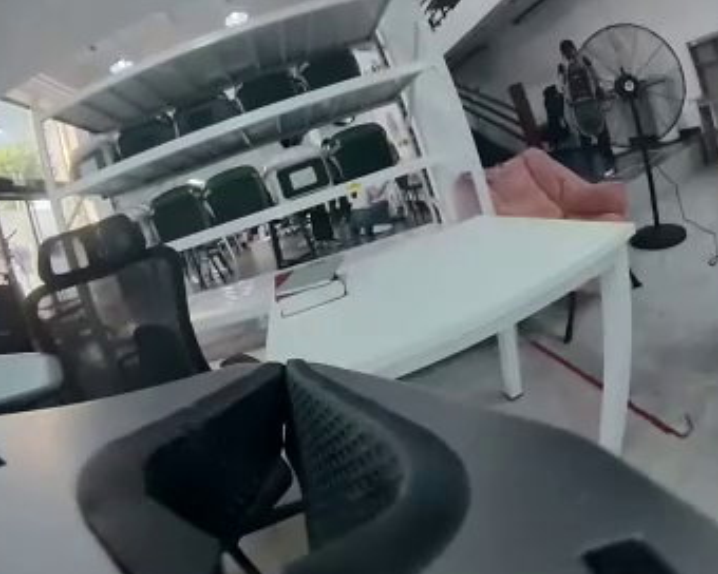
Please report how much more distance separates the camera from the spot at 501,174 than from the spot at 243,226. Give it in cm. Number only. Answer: 71
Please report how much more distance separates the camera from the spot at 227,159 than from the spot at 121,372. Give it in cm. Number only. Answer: 94
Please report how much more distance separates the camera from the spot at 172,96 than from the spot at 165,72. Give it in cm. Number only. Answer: 30
